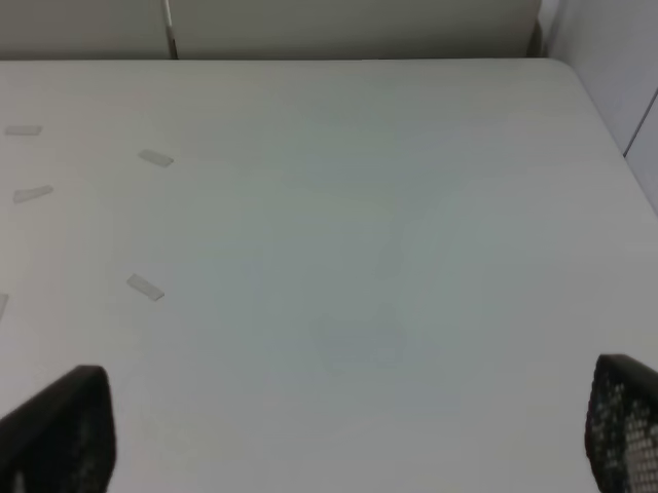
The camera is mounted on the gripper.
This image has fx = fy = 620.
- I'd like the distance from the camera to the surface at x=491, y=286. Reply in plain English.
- Looks like 469 mm.
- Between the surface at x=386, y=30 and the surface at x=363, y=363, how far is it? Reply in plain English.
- I'd say 431 mm.
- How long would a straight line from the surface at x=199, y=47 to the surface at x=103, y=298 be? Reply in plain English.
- 358 mm or so.
